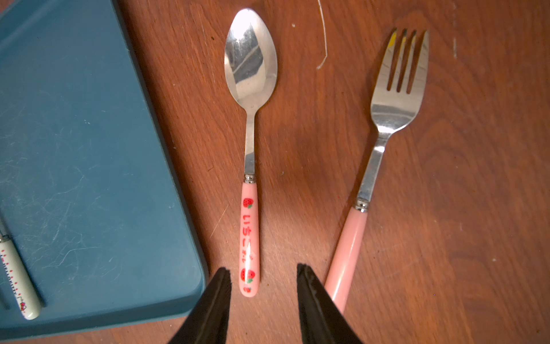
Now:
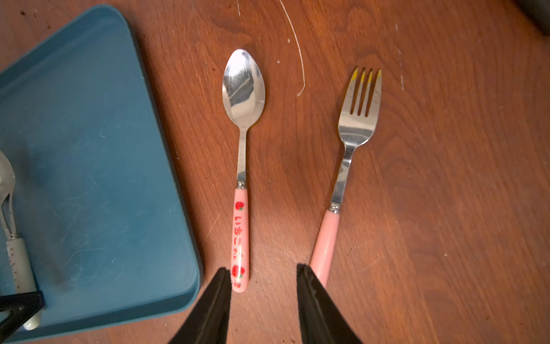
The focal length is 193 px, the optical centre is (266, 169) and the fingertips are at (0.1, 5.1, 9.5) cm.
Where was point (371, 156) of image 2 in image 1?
[408, 143]
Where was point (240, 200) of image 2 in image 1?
[248, 197]
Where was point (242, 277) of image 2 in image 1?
[252, 281]
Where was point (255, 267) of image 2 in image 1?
[267, 269]
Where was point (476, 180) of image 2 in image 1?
[543, 172]
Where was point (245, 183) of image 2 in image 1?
[253, 176]
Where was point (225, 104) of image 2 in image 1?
[228, 81]
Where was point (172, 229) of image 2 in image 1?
[171, 227]
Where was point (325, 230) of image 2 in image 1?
[349, 230]
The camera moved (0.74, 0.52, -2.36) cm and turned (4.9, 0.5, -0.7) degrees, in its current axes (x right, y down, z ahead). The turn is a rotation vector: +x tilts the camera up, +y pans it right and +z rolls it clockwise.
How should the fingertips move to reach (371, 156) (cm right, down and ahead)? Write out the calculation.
Match in image 1: (408, 143)
Lens distortion: small
With the camera's turn undone = (408, 143) rotated by (-4.9, -0.5, 0.7) degrees = (405, 161)
Shift in x = 405 - 371 = 34 px
Pixels from centre = 405 - 266 = 139 px
Depth = (focal length * move right - pixels from centre * move ahead) / shift = (193 * 0.74 - 139 * (-2.36)) / 34 = (142.82 - (-328.04)) / 34 = 470.86 / 34 = 13.8 cm
Right of the camera = (x - centre x) * depth / focal length = (371 - 266) * 13.8 / 193 = 7.5 cm
Down from the camera = (y - centre y) * depth / focal length = (156 - 169) * 13.8 / 193 = -0.9 cm
Offset = (right, down, depth) - fingertips = (7.5, -0.9, 13.8) - (0.1, 5.1, 9.5) = (7.4, -6.0, 4.3) cm
Between the fingers? no
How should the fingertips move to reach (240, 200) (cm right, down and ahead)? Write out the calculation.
Match in image 1: (248, 197)
Lens distortion: small
With the camera's turn undone = (248, 197) rotated by (-4.9, -0.5, 0.7) degrees = (246, 214)
Shift in y = 214 - 200 = 14 px
Pixels from centre = 214 - 169 = 45 px
Depth = (focal length * move down - pixels from centre * move ahead) / shift = (193 * 0.52 - 45 * (-2.36)) / 14 = (100.36 - (-106.2)) / 14 = 206.56 / 14 = 14.8 cm
Right of the camera ≈ -2.0 cm
Down from the camera ≈ 2.2 cm
Offset = (right, down, depth) - fingertips = (-2.0, 2.2, 14.8) - (0.1, 5.1, 9.5) = (-2.1, -2.9, 5.3) cm
Between the fingers? no
